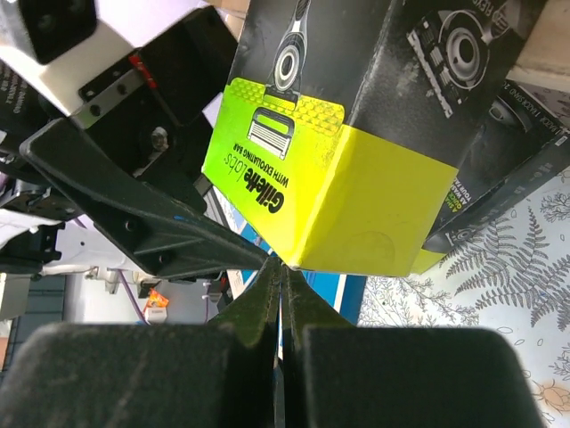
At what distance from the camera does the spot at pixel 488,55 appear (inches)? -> 4 inches.
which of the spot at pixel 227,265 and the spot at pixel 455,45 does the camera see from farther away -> The spot at pixel 227,265.
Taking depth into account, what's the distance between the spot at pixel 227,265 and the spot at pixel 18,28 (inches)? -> 6 inches.
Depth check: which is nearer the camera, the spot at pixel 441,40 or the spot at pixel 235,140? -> The spot at pixel 441,40.
